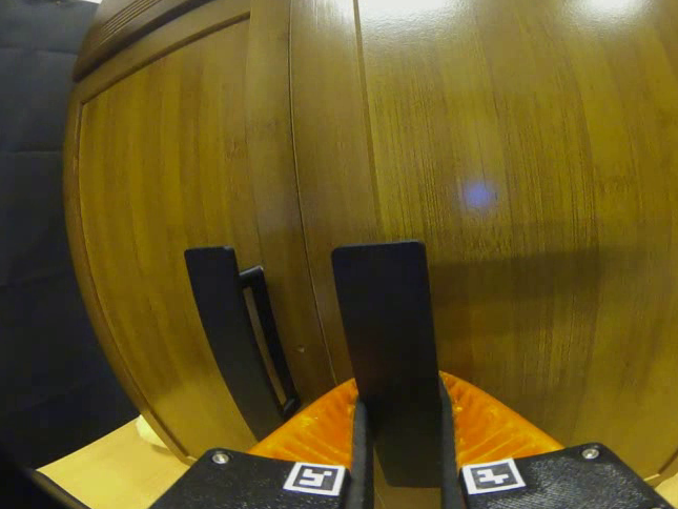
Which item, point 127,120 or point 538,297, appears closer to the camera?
point 538,297

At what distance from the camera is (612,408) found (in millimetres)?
124

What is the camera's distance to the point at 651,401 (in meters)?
0.114

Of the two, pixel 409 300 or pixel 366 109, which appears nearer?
pixel 409 300

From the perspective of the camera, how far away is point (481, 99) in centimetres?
11.7

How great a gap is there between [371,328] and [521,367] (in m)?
0.086

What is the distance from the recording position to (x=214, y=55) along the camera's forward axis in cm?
16.4

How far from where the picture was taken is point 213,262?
14.1cm

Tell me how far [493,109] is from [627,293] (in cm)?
11.4

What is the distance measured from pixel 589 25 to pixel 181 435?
475 mm

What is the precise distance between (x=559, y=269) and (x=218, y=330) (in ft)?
0.513

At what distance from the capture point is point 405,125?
5.11 inches

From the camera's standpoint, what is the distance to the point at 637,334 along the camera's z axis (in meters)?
0.113

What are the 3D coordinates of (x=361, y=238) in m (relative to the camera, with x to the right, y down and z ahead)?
(0.010, -0.008, 0.147)

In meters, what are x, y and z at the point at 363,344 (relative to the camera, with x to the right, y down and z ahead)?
(0.007, 0.034, 0.110)

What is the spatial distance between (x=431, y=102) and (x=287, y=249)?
3.93 inches

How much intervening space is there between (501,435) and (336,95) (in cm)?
16.3

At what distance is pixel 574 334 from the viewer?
124mm

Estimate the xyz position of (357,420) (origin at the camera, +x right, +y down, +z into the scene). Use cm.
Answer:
(0.4, 6.5, 10.5)

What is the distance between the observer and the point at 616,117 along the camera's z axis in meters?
0.097

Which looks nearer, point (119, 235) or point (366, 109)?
point (366, 109)
